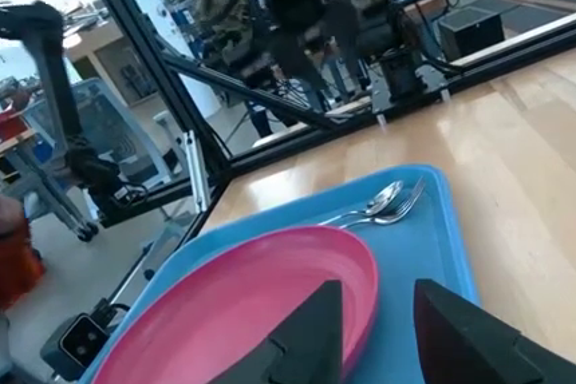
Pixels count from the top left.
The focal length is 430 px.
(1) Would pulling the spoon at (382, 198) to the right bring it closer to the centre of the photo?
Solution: no
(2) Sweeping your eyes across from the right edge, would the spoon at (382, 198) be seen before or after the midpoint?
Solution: before
